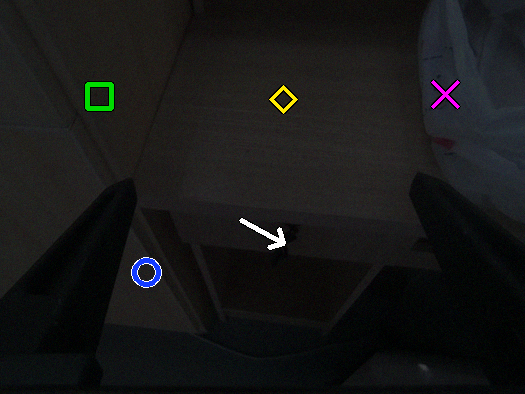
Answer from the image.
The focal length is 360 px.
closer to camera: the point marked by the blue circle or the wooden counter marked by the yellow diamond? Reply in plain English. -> Of the point marked by the blue circle and the wooden counter marked by the yellow diamond, the one in front from the camera's view is the wooden counter marked by the yellow diamond.
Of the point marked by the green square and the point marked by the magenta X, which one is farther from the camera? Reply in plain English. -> In this photo, of the point marked by the magenta X and the point marked by the green square, the more distant one is the point marked by the magenta X.
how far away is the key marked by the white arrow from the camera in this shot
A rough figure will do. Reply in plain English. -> The distance from the camera to the key marked by the white arrow is 0.37 m.
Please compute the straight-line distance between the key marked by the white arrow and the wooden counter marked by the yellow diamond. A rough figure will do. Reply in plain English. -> Straight-line distance, the key marked by the white arrow to the wooden counter marked by the yellow diamond: 0.16 m.
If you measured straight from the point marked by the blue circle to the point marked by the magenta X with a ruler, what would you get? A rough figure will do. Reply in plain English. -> The Euclidean distance from the point marked by the blue circle to the point marked by the magenta X measures 0.41 m.
